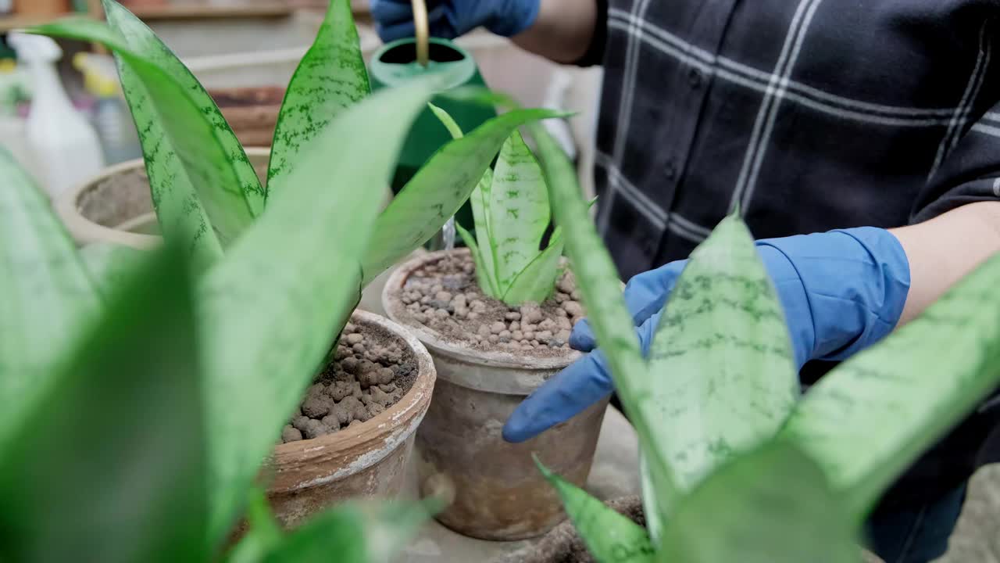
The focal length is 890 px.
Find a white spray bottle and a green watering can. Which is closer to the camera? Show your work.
White spray bottle: at (56, 120), depth ≈ 116.0 cm
Green watering can: at (427, 123), depth ≈ 82.0 cm
Comparison: 82.0 < 116.0
Answer: green watering can
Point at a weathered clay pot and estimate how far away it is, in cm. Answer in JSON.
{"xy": [478, 435], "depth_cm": 68.1}
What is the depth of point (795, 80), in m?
0.861
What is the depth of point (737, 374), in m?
0.419
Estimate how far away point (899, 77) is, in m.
0.812
